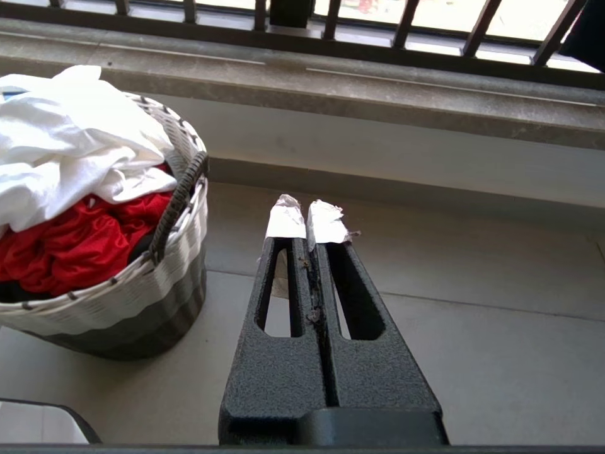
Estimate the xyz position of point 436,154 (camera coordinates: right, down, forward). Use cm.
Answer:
(26.7, -14.6, 85.2)

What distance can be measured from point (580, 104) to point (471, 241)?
326 millimetres

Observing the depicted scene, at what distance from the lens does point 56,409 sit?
1.372 feet

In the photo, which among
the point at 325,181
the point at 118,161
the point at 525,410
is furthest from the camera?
the point at 325,181

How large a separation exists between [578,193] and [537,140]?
21.8cm

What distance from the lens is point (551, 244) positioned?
96.2 centimetres

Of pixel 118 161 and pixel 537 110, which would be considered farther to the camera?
pixel 537 110

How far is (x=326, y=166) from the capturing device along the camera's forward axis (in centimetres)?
90.6

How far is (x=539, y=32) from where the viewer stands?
30.81 inches

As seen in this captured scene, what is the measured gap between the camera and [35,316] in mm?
402

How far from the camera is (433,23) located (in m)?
0.78

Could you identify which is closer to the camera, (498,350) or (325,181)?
(498,350)

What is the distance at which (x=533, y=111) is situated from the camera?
78.2 centimetres

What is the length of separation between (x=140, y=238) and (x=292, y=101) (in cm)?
41.6

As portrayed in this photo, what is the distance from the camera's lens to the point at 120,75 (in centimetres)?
73.8

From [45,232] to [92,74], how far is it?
0.702 ft

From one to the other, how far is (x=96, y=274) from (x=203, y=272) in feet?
0.96

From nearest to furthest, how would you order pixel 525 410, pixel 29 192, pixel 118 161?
pixel 29 192 < pixel 118 161 < pixel 525 410

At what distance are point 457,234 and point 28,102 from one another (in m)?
0.84

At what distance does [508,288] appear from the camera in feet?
2.90

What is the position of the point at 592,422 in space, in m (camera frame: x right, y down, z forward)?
(0.492, 0.334, 0.739)

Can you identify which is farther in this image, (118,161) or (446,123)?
(446,123)

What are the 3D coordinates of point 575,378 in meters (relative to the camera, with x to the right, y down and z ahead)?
(0.495, 0.275, 0.785)
